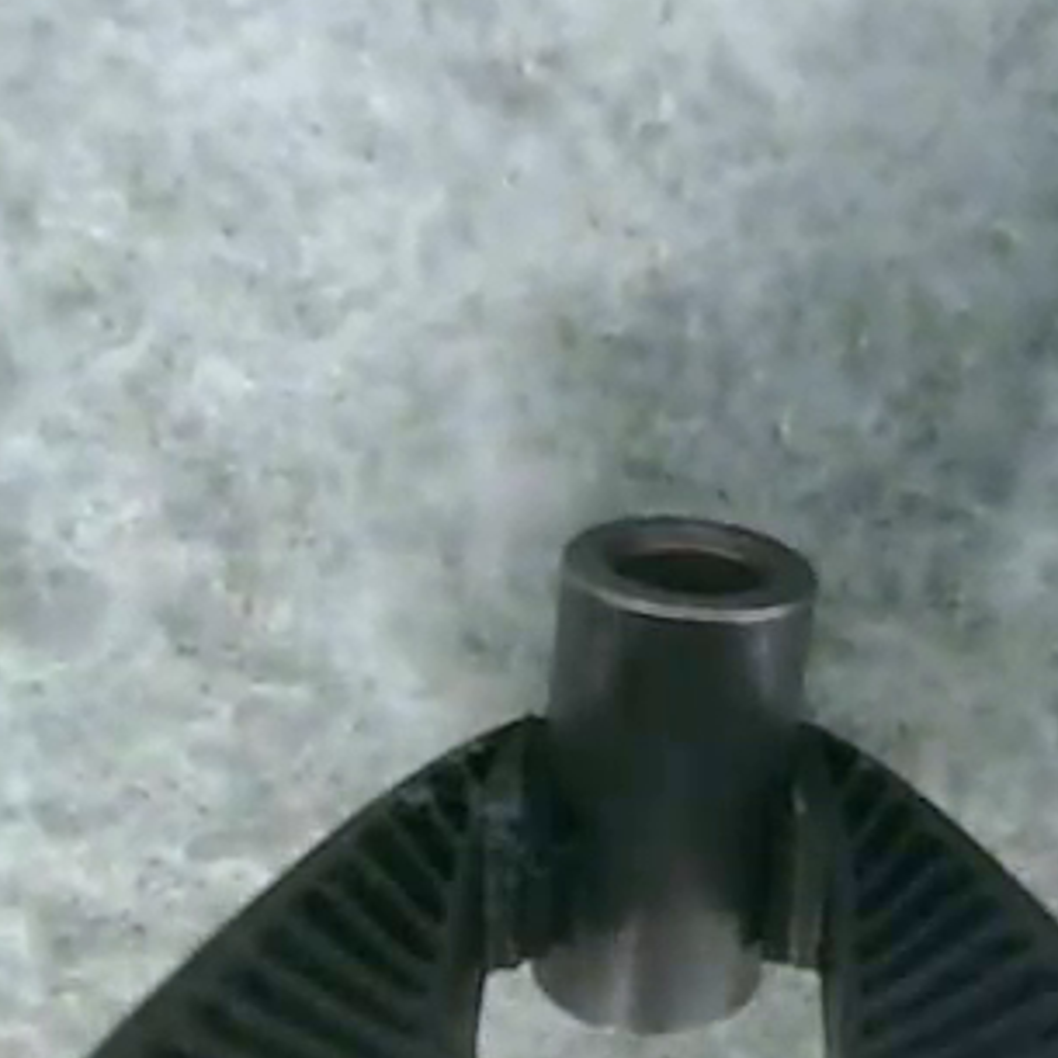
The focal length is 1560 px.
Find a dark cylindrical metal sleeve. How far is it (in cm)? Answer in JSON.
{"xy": [681, 615], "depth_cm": 10.8}
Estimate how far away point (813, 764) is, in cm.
11.8
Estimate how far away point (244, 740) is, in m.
0.13
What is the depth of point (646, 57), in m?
0.12
